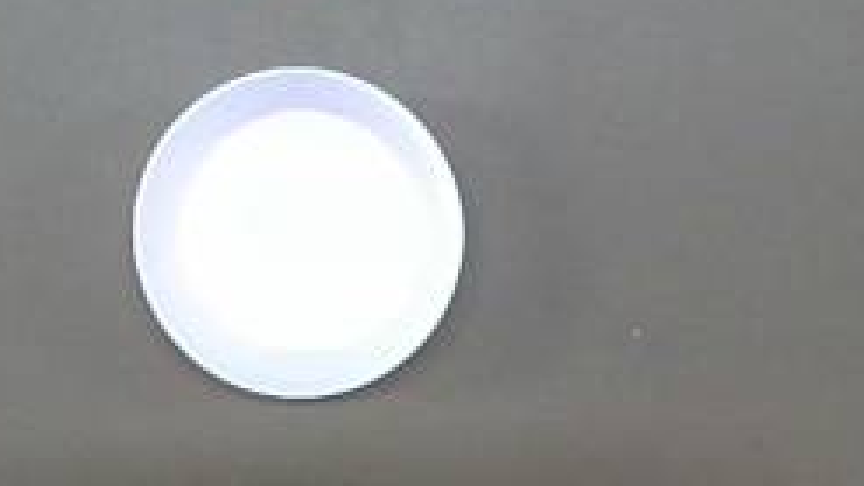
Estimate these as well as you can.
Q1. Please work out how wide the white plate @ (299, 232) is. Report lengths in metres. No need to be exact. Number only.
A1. 0.13

